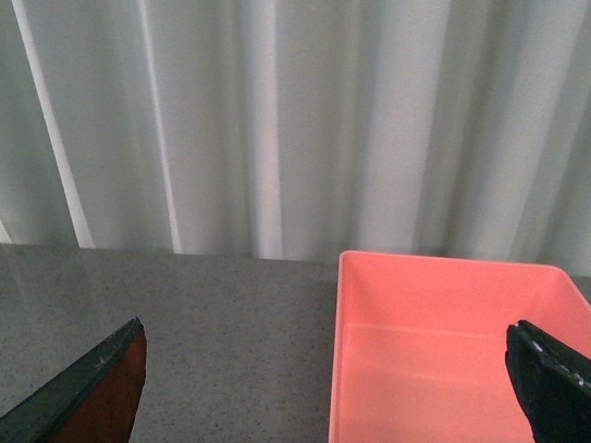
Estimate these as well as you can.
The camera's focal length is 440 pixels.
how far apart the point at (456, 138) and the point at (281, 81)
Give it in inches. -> Roughly 9.7 inches.
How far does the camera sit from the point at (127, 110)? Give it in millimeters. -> It's 601 millimeters away.
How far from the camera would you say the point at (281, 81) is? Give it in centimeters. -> I'd say 54.1 centimeters.
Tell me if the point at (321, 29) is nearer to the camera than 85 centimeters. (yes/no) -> Yes.
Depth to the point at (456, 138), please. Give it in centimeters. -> The depth is 59.0 centimeters.
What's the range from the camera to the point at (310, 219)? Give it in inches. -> Roughly 25.4 inches from the viewpoint.
